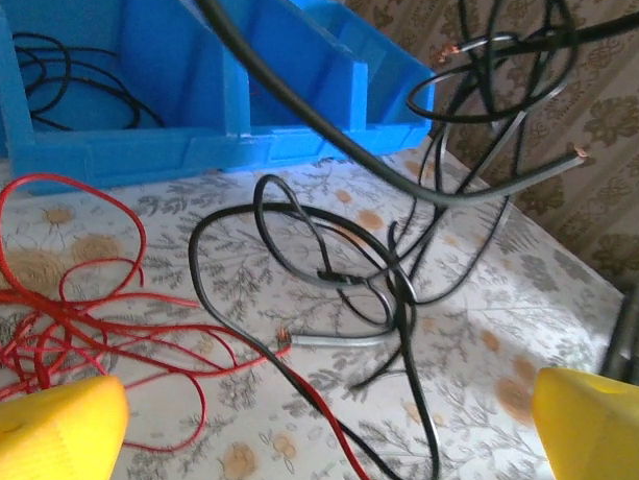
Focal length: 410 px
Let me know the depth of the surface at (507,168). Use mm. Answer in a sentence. Relative to the camera, the surface at (507,168) sits at a depth of 676 mm.
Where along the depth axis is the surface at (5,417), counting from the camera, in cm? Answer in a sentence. In camera coordinates, the surface at (5,417) has a depth of 7.2 cm.
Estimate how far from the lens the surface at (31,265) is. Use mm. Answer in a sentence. In this image, the depth of the surface at (31,265) is roughly 240 mm.
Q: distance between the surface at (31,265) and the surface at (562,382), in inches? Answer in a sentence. Between the surface at (31,265) and the surface at (562,382), the distance is 10.7 in.
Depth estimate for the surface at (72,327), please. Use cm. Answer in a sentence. The camera is separated from the surface at (72,327) by 21.7 cm.
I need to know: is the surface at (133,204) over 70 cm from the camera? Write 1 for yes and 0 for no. 0
